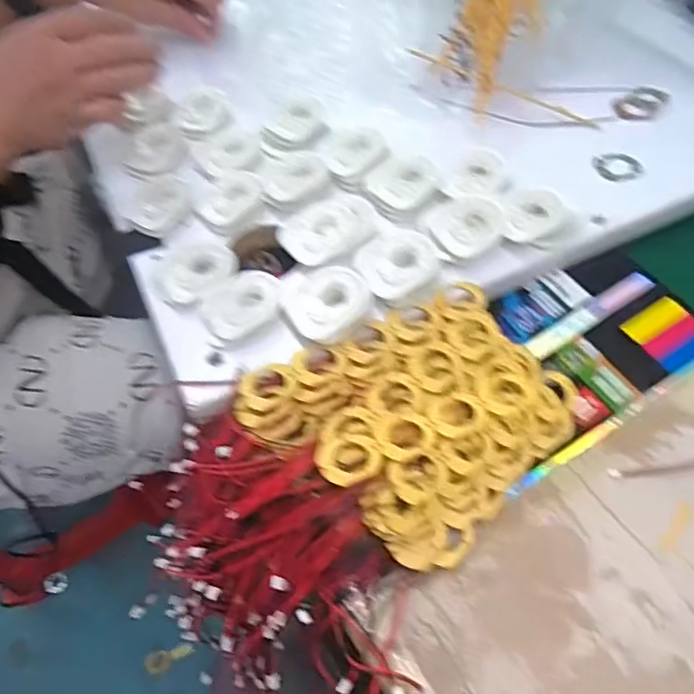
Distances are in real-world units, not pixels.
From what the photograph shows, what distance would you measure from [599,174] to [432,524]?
341 millimetres

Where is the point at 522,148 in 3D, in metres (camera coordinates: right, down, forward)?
(0.159, -0.179, 0.531)

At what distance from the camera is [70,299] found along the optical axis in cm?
75.7

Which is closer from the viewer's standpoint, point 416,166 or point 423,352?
point 423,352

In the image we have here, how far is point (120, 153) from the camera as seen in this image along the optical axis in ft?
1.73

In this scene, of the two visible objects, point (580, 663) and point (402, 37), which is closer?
point (580, 663)

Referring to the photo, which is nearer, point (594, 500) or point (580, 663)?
point (580, 663)

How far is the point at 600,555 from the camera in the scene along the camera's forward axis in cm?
37.2

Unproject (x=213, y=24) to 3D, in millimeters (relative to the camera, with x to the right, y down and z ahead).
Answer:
(-140, -338, 617)

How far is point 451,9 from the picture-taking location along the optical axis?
1.819ft

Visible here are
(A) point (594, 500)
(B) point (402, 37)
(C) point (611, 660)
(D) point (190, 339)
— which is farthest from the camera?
(B) point (402, 37)

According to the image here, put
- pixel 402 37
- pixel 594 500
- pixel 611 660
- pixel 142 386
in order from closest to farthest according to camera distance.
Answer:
pixel 611 660, pixel 594 500, pixel 402 37, pixel 142 386

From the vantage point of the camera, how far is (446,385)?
0.40 meters

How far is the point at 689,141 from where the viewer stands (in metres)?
0.53

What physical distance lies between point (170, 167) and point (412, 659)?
428mm

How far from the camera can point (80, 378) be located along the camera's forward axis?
0.63 m

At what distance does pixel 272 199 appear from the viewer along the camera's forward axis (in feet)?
1.58

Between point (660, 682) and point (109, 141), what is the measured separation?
578 mm

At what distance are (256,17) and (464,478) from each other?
0.51 metres

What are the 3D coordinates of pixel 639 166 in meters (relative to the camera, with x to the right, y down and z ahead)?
(0.257, -0.159, 0.517)

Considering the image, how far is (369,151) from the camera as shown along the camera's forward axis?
1.638 feet

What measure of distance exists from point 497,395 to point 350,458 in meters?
0.11

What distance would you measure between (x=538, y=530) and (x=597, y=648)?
72 millimetres
